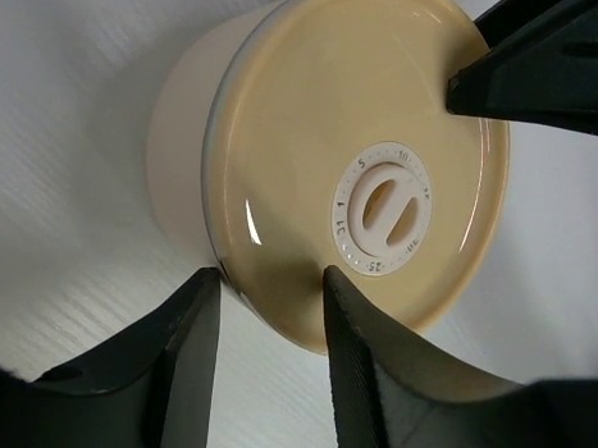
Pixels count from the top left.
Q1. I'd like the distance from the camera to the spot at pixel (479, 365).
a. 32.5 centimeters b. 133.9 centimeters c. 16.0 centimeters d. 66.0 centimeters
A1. a

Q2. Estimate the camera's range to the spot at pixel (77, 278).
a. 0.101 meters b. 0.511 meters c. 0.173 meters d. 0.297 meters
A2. c

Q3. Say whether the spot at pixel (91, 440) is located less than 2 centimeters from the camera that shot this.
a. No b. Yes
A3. a

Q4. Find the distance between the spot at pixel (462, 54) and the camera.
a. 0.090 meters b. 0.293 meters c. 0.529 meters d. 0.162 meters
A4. d

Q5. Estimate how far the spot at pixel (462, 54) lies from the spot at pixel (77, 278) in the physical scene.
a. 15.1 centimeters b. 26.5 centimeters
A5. a

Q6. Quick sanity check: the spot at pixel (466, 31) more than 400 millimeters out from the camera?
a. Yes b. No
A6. b

